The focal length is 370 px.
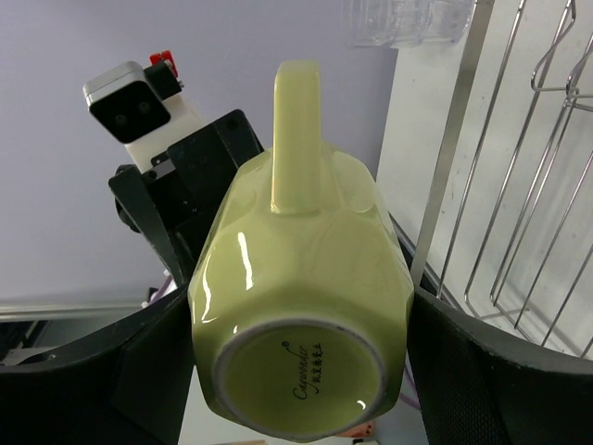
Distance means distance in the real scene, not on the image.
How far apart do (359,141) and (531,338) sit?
1.678 feet

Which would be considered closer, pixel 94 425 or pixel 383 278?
pixel 94 425

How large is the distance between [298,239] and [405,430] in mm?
657

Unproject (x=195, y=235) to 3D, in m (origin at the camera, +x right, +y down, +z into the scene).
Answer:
(-0.074, 0.005, 0.248)

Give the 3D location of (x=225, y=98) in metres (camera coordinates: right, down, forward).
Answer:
(-0.142, -0.235, 0.658)

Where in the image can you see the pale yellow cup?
[297,278]

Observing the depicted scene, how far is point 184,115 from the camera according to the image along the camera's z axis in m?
0.255

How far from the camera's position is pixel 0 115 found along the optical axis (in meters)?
0.615

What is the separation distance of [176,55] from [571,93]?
1.855 feet

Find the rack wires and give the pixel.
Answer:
(528, 184)

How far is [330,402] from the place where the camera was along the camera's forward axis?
0.099m

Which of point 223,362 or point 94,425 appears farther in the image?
point 223,362

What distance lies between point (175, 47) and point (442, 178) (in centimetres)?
51.8

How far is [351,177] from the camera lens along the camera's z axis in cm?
12.7

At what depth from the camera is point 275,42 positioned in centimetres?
62.3

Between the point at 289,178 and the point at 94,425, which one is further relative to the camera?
the point at 289,178

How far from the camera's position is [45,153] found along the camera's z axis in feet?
2.153

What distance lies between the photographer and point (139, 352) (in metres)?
0.082

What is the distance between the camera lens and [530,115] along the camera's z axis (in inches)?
13.32
